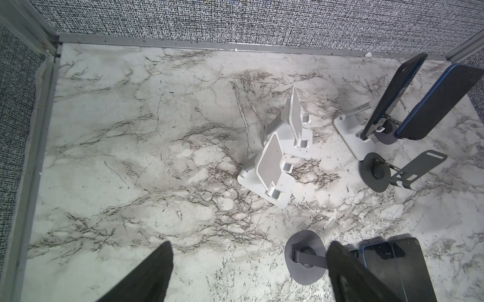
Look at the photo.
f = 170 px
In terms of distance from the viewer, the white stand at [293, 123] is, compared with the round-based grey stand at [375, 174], closer.
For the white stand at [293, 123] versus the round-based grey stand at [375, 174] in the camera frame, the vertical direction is up.
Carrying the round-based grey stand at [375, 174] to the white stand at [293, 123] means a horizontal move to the left in the frame.
